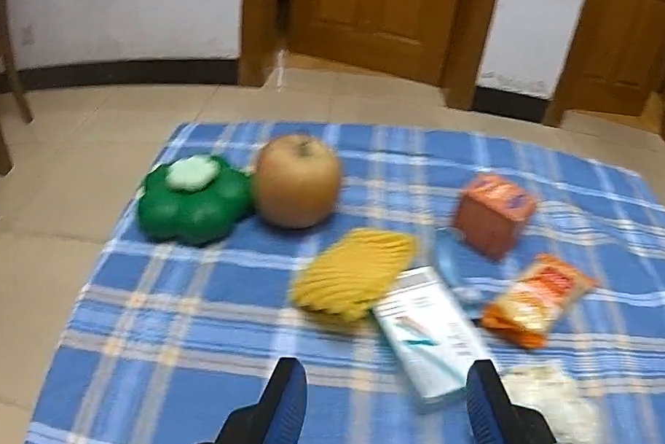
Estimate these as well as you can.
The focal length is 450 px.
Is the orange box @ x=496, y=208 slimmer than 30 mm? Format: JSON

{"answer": false}

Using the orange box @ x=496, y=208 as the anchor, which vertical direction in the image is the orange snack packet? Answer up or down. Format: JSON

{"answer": "down"}

